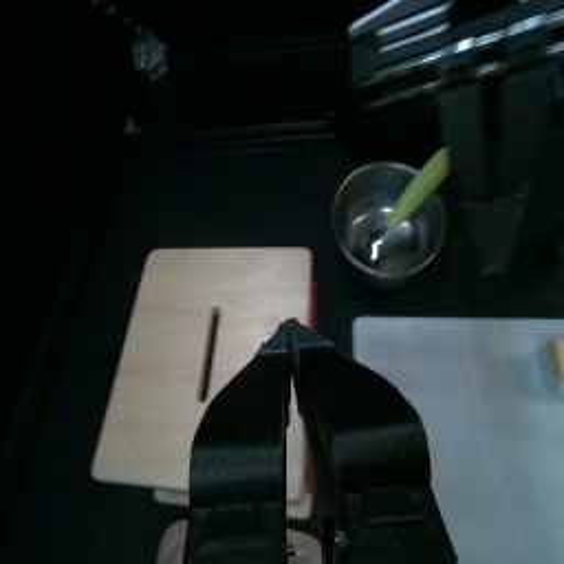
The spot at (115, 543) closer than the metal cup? yep
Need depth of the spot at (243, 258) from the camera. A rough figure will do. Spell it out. thirty-two centimetres
